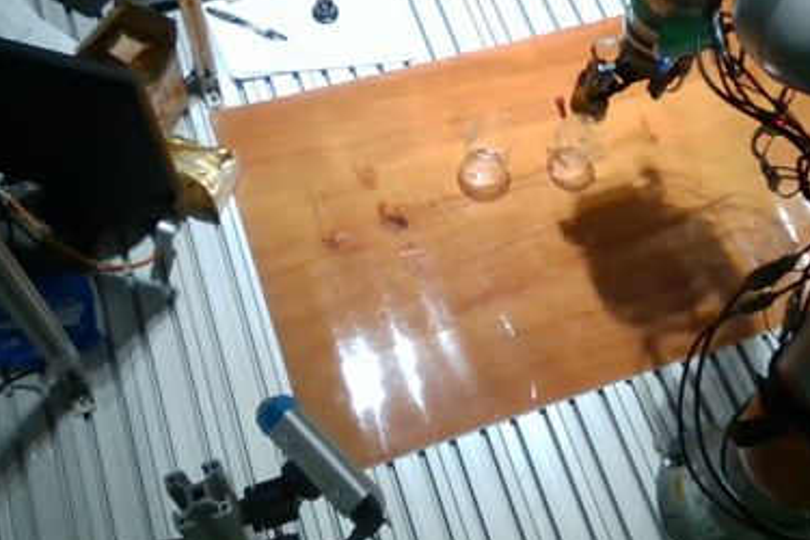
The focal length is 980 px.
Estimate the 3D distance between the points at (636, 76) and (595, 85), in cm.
5.3
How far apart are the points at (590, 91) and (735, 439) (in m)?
0.49
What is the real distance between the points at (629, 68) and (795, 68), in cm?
40.5
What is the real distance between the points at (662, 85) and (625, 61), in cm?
11.7
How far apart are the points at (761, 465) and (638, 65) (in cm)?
50.6
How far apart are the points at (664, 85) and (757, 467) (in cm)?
55.2
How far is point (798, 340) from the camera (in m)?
0.93
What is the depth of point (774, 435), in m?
0.94
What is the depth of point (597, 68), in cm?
123.8
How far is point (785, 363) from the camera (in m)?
0.94
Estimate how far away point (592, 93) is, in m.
1.26
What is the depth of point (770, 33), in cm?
85.6
